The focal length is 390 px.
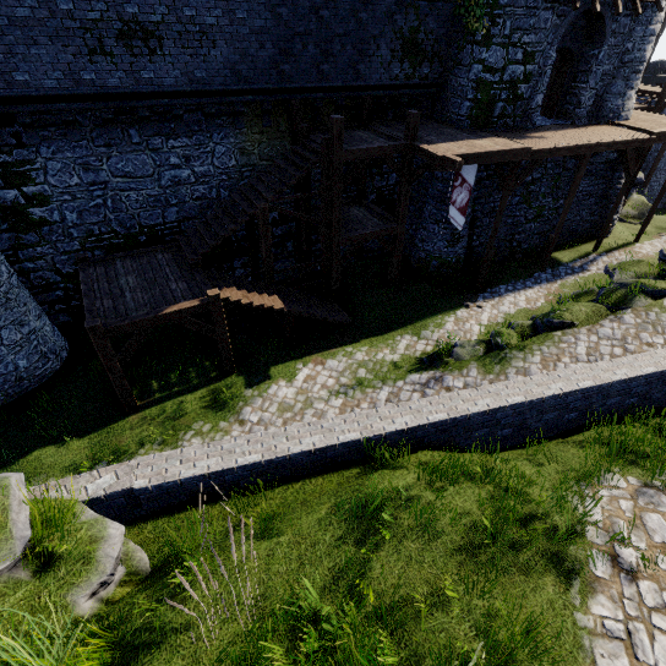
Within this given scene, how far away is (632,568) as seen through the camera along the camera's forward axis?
4.46 m

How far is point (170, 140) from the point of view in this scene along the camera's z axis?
523 inches

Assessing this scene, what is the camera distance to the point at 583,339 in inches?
476

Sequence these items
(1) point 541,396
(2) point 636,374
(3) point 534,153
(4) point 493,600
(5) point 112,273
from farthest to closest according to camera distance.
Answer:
1. (3) point 534,153
2. (5) point 112,273
3. (2) point 636,374
4. (1) point 541,396
5. (4) point 493,600

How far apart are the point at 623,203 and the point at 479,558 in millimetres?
25357

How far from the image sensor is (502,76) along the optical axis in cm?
1489

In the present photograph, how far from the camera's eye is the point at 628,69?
16994 mm

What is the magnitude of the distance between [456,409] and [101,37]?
13052mm

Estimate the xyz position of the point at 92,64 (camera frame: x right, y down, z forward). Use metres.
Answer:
(-6.51, -7.32, 10.95)

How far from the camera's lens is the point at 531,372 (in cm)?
1155

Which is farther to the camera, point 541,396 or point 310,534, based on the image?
point 541,396

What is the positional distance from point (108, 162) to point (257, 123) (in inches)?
202

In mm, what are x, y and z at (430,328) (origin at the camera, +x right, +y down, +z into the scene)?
(3800, -171, 14966)

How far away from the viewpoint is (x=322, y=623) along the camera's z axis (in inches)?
159

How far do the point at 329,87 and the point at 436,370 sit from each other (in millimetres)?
10886

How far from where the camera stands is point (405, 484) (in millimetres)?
5518

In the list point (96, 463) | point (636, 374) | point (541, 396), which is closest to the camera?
point (541, 396)

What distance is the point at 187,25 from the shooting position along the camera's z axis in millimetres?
11388

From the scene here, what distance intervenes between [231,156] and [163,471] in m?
12.3

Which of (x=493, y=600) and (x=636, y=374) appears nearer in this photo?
(x=493, y=600)

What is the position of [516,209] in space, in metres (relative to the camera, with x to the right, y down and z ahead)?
(8.88, -5.95, 18.35)

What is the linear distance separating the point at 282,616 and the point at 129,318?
8548 millimetres

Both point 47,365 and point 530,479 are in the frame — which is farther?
point 47,365
